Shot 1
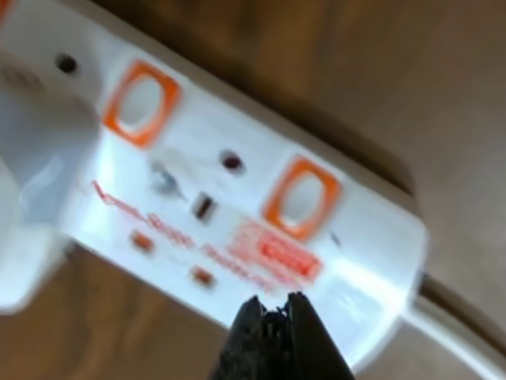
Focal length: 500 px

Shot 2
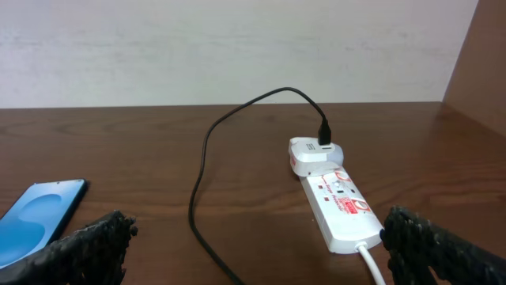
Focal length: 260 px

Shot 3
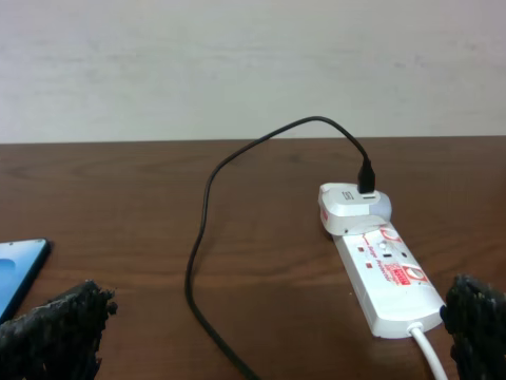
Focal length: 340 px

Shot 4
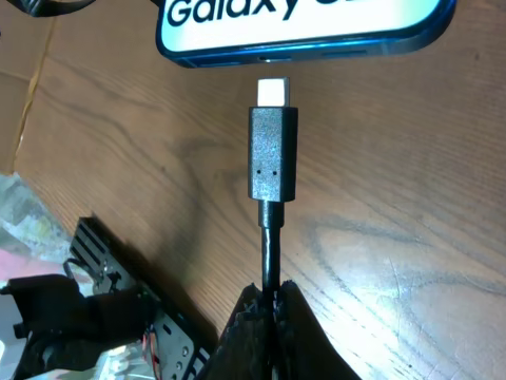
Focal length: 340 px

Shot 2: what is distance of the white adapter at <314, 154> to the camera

34.3 centimetres

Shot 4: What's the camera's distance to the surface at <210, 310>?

38.6 centimetres

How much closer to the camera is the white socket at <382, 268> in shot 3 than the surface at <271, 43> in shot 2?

24.3 centimetres

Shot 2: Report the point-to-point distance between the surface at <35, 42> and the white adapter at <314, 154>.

58.1 centimetres

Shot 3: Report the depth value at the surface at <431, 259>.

35.1 centimetres

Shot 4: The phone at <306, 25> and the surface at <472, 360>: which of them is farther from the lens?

The surface at <472, 360>

